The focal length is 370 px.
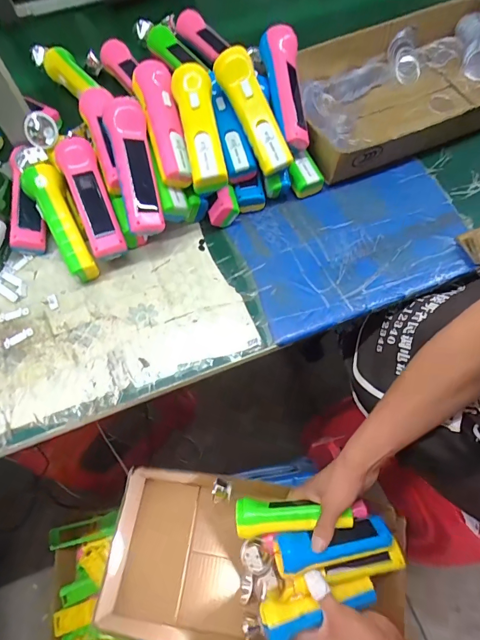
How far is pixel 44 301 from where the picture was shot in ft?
1.579

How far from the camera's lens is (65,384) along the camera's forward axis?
439mm

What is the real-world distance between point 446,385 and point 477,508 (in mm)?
191

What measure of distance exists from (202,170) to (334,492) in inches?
16.86

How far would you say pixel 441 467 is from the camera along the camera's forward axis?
444 mm

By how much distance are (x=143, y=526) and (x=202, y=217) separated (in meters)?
0.520

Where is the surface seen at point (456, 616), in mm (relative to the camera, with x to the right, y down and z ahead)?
(552, 755, 944)

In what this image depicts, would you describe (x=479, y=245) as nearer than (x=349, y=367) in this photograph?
Yes

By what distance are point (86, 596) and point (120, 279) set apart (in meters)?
0.765

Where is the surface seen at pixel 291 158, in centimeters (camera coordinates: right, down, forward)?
(6.6, -20.7, 47.7)

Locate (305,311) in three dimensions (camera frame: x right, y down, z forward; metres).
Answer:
(0.083, -0.010, 0.474)

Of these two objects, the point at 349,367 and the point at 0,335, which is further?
the point at 349,367

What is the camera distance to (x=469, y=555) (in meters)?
0.569

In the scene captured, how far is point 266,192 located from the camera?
1.720 ft

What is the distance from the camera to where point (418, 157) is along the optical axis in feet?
1.891

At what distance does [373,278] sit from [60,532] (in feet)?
2.888

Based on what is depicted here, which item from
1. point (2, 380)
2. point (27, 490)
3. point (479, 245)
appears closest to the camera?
point (2, 380)

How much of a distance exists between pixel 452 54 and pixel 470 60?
0.107 ft

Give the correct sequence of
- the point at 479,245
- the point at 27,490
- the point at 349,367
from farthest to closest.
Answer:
1. the point at 27,490
2. the point at 349,367
3. the point at 479,245

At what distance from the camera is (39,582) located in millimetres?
988

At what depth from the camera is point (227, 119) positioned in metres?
0.503

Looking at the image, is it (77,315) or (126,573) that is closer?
(77,315)

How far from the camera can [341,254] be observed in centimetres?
51.1
